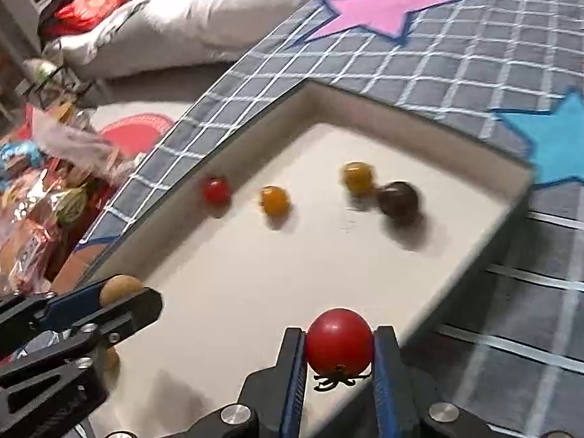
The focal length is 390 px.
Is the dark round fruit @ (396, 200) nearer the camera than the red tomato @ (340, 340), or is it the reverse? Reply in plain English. The red tomato, I think.
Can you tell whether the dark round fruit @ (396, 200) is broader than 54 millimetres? no
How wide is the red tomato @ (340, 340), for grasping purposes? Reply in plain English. Best guess: 21 millimetres.
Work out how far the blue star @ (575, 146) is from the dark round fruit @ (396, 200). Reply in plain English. That's roughly 143 millimetres.
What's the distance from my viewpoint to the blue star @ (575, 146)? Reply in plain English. Close to 233 millimetres.
